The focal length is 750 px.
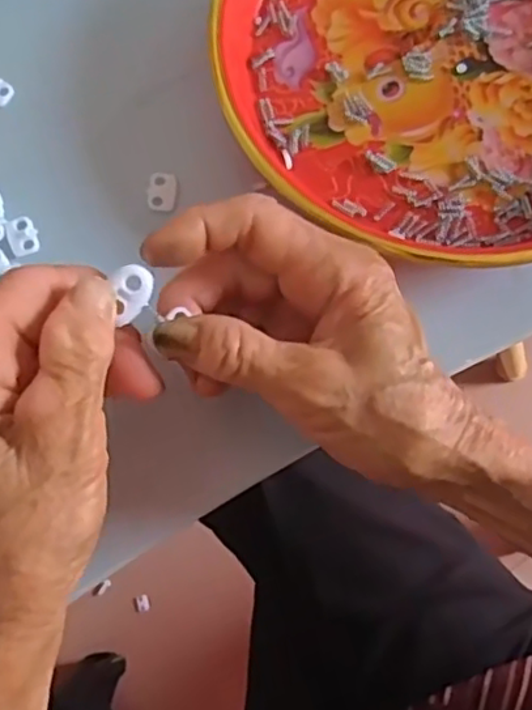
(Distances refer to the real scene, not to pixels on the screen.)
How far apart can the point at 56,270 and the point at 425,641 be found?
0.308m

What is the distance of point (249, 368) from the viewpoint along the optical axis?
0.252 metres

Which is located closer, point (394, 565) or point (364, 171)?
point (364, 171)

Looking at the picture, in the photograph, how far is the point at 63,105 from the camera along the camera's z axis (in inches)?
13.96

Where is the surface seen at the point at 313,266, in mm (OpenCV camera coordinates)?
(17, -31, 258)

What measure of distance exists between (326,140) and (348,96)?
0.024 m

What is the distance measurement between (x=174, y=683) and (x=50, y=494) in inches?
33.50

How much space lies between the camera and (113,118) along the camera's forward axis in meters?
0.352

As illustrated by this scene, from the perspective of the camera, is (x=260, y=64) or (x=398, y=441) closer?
(x=398, y=441)

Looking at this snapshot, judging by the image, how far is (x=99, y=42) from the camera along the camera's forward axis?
361mm

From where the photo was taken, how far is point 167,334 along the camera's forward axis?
25.8cm

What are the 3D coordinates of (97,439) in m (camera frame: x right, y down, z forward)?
(-0.050, 0.025, 0.231)

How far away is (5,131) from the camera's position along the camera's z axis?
35.3cm

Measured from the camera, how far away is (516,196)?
1.057 ft

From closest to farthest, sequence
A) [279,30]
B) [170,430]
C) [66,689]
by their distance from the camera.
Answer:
[170,430], [279,30], [66,689]

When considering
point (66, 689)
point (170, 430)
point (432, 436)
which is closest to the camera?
point (432, 436)

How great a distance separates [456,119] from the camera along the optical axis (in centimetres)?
33.5

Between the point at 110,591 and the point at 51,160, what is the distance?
2.514 ft

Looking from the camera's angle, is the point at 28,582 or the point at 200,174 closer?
the point at 28,582

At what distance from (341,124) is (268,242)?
0.364ft

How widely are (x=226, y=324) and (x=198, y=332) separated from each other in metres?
0.010

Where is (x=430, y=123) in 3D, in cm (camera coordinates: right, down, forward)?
(7.6, -10.7, 33.5)

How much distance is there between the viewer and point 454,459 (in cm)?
25.8
